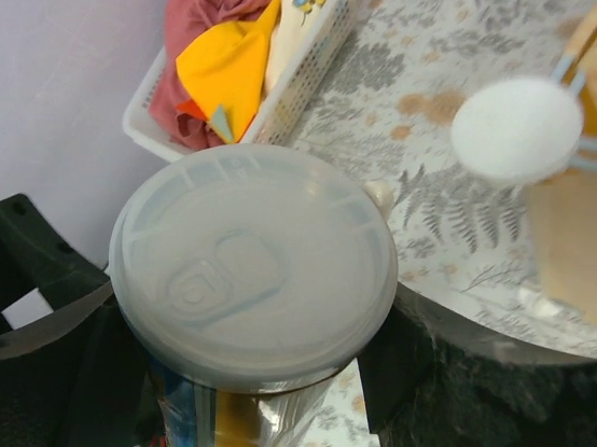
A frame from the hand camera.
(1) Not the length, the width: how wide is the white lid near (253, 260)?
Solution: 6.2 centimeters
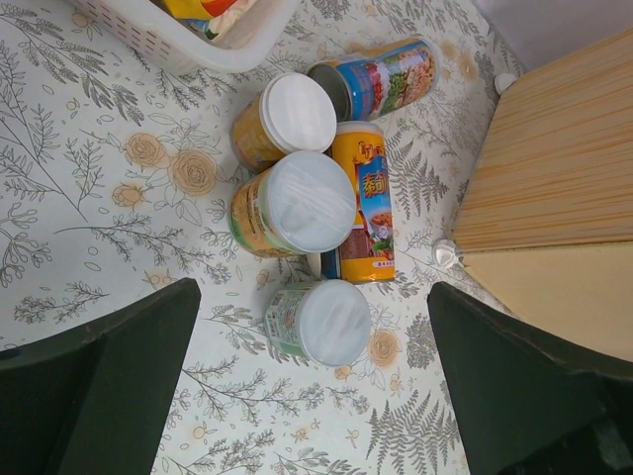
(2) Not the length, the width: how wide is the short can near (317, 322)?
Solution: 5.9 centimeters
